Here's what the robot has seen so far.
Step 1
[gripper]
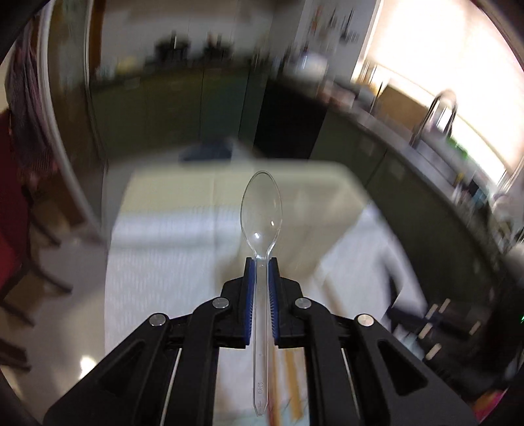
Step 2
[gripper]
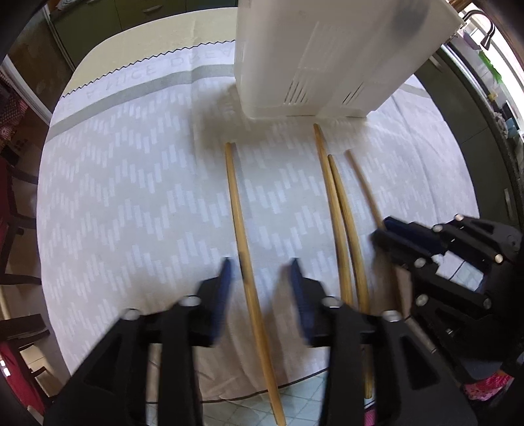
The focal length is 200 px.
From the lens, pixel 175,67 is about 15.6 centimeters away.
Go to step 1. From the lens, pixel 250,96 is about 150.0 centimeters away.
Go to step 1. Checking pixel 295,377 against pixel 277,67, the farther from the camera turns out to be pixel 277,67.
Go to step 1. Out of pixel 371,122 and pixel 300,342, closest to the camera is pixel 300,342.
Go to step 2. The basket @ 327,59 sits 9.1 centimeters from the camera.
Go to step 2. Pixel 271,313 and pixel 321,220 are 7.6 centimeters apart.
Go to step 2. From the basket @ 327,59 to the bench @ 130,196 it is 16.4 centimeters.
